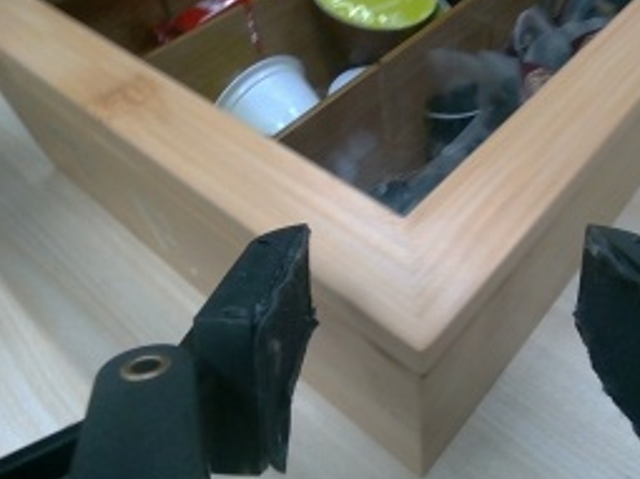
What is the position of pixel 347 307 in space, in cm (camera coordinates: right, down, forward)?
(0.6, 1.4, 11.5)

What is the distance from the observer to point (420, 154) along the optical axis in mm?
222

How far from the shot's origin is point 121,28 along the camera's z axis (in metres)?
0.262

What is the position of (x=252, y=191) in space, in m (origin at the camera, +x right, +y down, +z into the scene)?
(-0.016, -0.012, 0.134)

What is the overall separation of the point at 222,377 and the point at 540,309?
0.469 ft

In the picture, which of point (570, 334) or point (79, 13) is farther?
point (79, 13)

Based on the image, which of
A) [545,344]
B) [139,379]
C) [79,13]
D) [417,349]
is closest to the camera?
[139,379]

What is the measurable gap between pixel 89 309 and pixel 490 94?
174 mm

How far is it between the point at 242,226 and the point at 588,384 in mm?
130

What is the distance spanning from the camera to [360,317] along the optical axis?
0.370ft

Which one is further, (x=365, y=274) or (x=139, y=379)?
(x=365, y=274)

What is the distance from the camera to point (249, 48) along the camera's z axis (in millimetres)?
228

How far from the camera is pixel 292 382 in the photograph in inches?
3.35

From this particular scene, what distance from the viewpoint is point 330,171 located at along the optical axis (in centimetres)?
18.8

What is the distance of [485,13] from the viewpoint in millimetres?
209

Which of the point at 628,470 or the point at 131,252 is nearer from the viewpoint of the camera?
the point at 628,470

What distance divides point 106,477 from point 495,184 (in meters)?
0.100

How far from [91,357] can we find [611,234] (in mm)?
190

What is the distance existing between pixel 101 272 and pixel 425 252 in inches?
6.63

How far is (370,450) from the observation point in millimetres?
176

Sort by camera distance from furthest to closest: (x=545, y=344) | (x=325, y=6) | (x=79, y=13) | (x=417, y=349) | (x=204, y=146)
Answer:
(x=79, y=13) → (x=325, y=6) → (x=545, y=344) → (x=204, y=146) → (x=417, y=349)

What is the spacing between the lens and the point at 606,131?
0.429ft

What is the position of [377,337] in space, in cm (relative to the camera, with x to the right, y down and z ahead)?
(1.2, 2.0, 11.3)
